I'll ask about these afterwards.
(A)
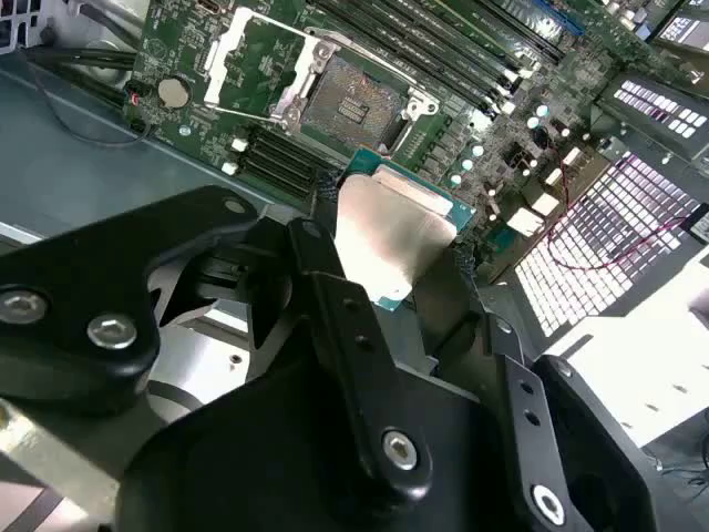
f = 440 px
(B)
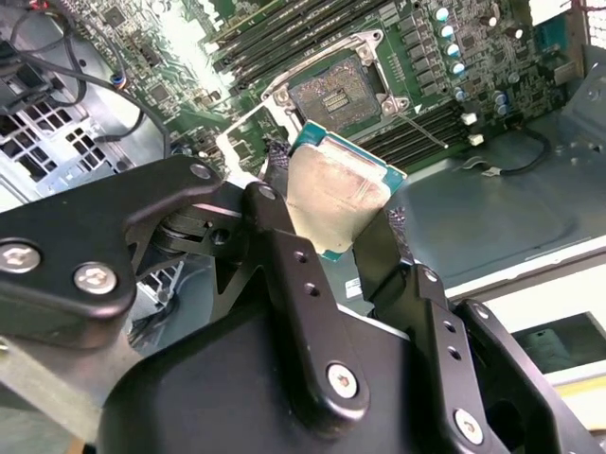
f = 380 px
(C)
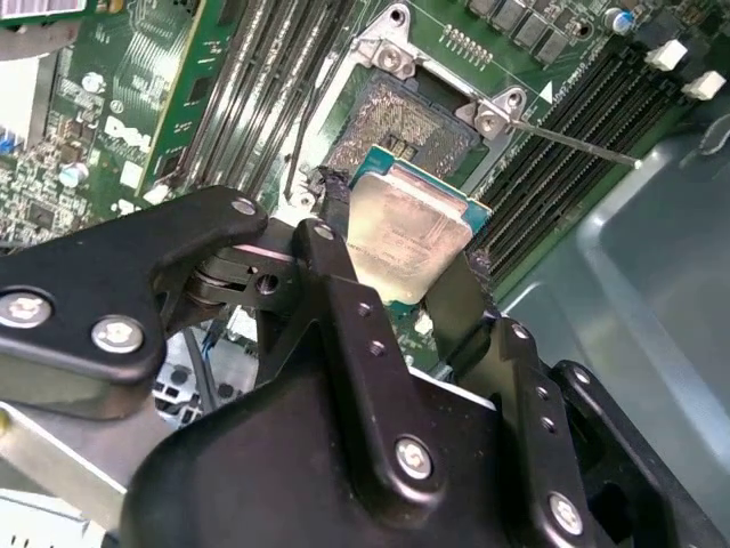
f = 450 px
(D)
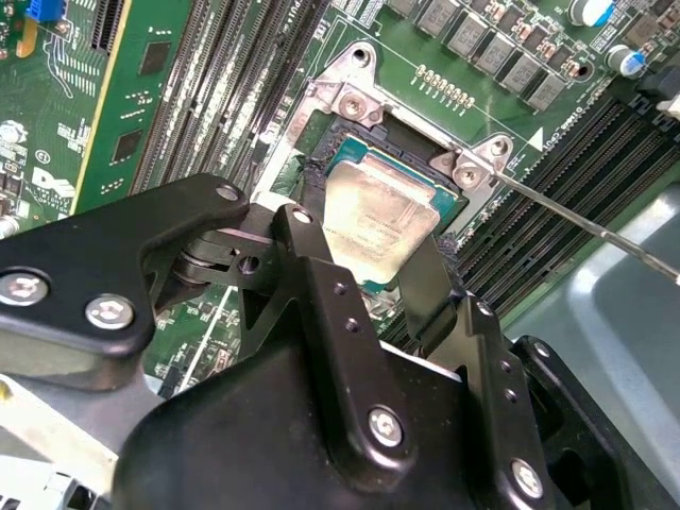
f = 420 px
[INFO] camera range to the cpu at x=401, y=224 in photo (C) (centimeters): 14.6
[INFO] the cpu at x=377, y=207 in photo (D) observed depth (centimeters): 14.5
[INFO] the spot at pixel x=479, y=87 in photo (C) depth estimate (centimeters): 17.7
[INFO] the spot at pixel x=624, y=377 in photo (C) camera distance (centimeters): 15.6
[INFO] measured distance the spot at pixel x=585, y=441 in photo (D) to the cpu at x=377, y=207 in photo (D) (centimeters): 8.8
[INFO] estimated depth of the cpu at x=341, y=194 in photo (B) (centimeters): 14.6
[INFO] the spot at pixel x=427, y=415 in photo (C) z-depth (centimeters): 7.0
